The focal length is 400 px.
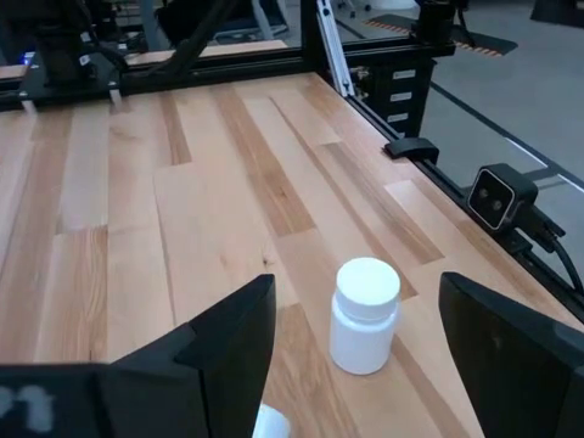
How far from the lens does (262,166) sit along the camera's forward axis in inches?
17.41

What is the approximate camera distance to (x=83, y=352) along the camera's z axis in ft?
0.888

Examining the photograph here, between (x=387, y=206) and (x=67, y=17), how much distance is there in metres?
0.454

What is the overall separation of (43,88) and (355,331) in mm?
558

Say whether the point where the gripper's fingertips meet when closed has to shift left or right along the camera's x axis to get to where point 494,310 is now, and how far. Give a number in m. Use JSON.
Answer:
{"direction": "right", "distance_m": 0.021}

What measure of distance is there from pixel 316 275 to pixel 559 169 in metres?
2.102

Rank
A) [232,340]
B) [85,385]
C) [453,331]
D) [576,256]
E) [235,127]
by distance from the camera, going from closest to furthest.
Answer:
[85,385] → [232,340] → [453,331] → [235,127] → [576,256]

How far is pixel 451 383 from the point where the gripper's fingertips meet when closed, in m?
0.176

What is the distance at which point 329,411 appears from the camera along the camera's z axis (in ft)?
0.758

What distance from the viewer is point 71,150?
1.563 ft

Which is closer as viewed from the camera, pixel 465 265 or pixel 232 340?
pixel 232 340

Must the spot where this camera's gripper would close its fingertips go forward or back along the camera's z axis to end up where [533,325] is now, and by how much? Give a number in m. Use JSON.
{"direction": "back", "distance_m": 0.039}

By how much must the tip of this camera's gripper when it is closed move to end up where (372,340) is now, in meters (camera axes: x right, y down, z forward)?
(0.027, 0.049, 0.115)

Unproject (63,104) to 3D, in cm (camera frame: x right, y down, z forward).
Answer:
(-31.4, -15.9, 57.2)

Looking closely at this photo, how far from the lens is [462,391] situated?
0.773 feet

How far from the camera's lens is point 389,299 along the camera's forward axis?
0.680ft

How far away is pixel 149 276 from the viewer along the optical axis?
320mm

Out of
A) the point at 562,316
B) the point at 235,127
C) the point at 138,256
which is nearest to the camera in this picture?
the point at 562,316

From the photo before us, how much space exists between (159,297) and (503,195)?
0.288m

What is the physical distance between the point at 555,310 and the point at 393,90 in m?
0.534

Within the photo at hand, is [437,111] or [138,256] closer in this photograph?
[138,256]

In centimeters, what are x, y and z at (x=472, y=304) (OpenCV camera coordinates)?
(4.0, 1.9, 8.3)

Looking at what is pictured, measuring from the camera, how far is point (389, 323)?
0.218m

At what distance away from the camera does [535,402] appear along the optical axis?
0.062 meters

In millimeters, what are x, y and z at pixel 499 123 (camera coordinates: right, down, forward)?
(1259, -581, 2287)

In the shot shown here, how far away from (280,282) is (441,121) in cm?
232.2

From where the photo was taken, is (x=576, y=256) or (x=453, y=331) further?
(x=576, y=256)
